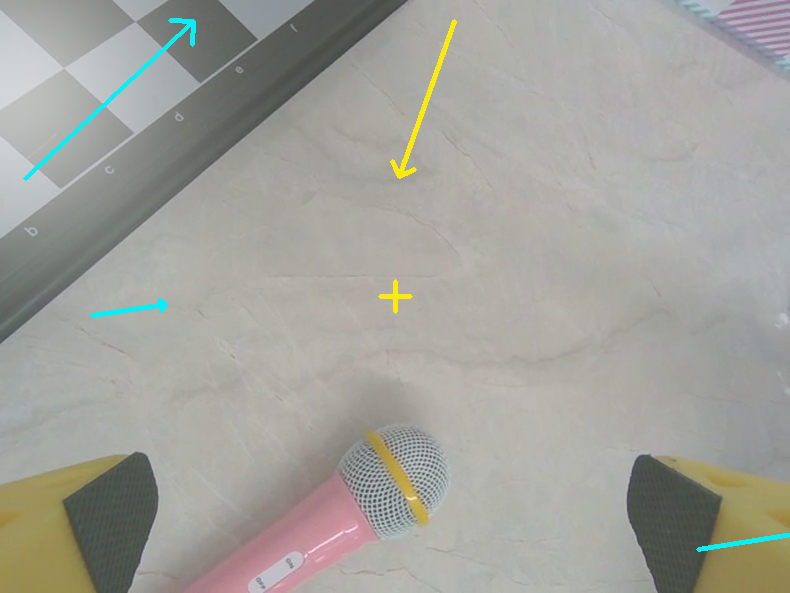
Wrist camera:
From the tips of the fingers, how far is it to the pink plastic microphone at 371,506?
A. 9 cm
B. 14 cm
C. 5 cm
B
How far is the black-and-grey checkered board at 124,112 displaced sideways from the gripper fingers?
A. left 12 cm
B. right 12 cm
A
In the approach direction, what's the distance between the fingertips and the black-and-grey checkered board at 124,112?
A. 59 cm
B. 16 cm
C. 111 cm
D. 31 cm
B
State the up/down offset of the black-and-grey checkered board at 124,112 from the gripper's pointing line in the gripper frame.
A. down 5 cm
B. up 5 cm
B
